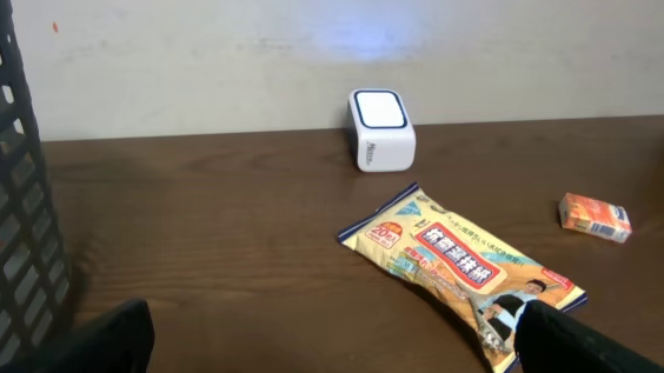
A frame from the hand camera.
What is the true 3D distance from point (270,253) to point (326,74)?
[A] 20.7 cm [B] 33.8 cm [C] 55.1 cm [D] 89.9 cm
B
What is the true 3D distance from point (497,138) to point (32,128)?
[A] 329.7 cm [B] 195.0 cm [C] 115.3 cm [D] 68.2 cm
D
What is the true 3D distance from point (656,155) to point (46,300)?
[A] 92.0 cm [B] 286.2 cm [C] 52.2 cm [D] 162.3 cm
A
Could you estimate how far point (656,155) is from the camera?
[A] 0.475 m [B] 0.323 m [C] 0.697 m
C
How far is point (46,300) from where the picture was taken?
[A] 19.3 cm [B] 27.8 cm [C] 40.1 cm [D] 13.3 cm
B
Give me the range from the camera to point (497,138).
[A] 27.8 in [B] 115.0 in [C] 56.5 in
A
